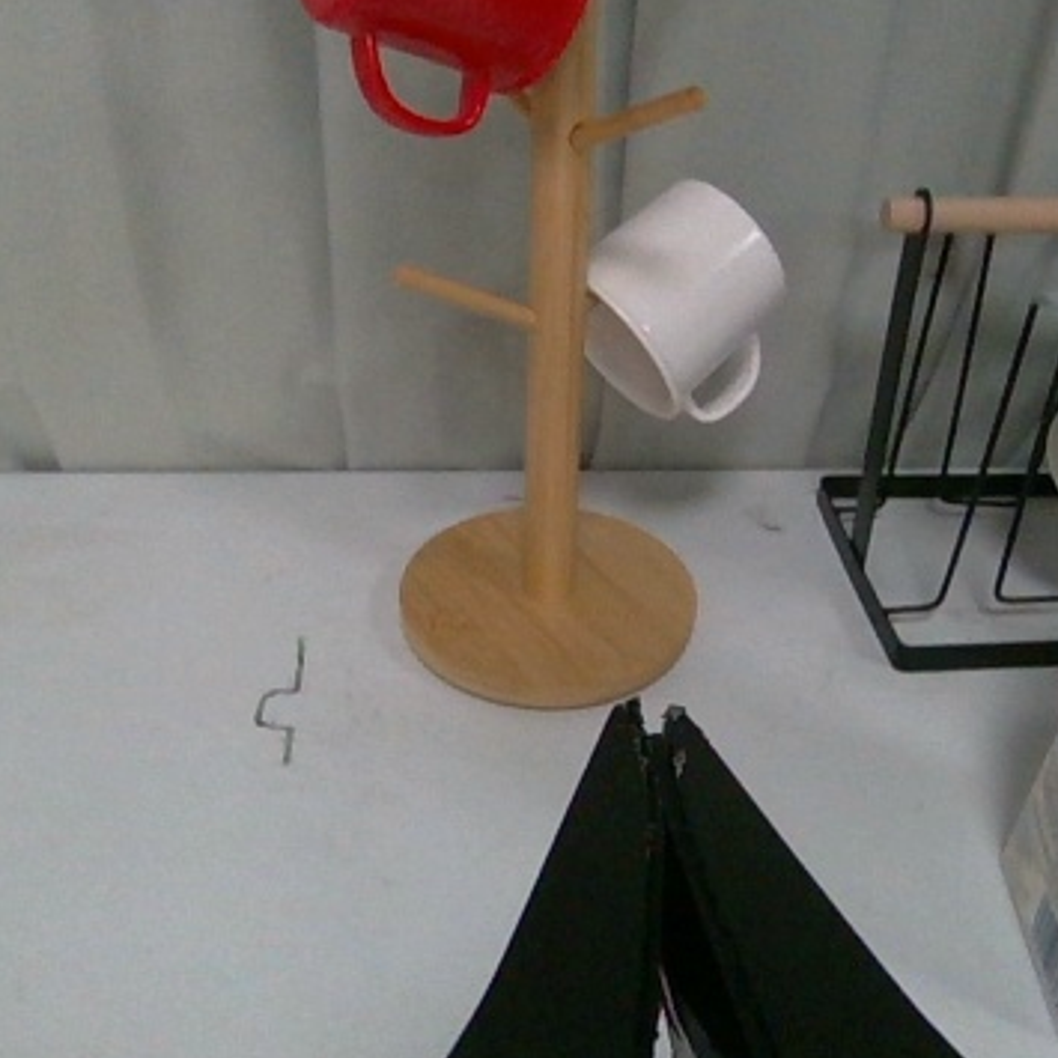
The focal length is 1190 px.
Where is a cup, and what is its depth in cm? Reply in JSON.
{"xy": [686, 275], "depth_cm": 43.8}
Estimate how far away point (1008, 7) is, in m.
0.47
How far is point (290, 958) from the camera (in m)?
0.37
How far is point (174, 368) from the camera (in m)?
0.55
